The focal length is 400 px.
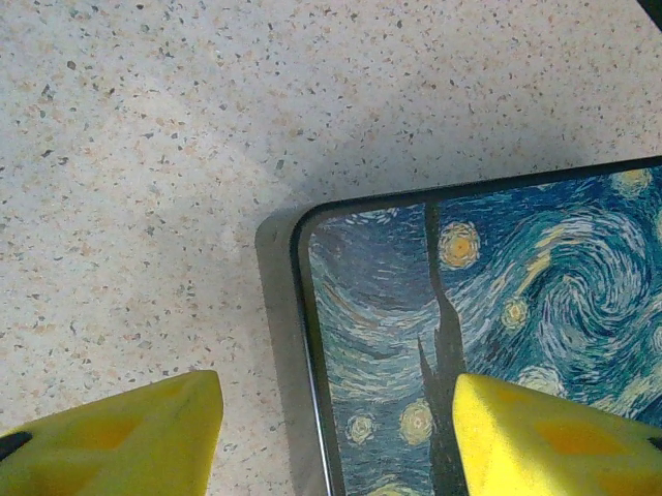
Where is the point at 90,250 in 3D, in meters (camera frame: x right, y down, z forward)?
(-0.107, 0.001, 0.177)

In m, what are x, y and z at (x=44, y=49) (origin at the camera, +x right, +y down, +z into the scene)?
(-0.121, -0.084, 0.168)

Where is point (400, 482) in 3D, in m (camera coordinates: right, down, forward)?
(0.024, 0.082, 0.139)

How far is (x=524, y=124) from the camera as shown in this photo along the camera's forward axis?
0.832ft

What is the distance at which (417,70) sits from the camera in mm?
226

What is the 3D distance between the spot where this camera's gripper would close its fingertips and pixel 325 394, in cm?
3.9

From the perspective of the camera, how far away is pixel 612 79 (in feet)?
0.908

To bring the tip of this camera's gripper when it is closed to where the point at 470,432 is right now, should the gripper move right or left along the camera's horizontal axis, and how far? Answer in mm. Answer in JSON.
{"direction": "right", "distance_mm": 28}

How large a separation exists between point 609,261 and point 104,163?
221mm

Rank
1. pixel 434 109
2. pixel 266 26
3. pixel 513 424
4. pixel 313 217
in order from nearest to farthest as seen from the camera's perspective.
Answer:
pixel 513 424
pixel 313 217
pixel 266 26
pixel 434 109

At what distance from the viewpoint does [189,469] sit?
76 millimetres

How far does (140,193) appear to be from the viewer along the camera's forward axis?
183 mm

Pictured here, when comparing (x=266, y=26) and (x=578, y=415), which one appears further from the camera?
(x=266, y=26)

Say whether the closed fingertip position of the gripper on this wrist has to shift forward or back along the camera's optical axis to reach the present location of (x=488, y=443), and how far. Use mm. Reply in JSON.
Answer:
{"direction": "back", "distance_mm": 19}

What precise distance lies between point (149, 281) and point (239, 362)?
5.9 cm

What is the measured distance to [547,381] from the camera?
0.157m

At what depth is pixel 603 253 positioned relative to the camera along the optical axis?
16.4 cm

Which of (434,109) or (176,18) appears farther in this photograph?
(434,109)

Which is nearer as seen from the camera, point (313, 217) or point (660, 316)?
point (313, 217)

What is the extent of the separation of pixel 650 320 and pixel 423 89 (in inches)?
6.29

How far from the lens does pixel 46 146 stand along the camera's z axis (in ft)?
0.557

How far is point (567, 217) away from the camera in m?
0.156

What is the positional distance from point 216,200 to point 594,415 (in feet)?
0.554

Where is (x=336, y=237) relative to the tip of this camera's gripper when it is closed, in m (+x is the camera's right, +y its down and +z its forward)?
(0.001, -0.038, 0.036)

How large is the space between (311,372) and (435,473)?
0.061 m

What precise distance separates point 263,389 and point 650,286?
0.611 ft

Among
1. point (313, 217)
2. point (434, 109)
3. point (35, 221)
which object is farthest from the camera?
point (434, 109)
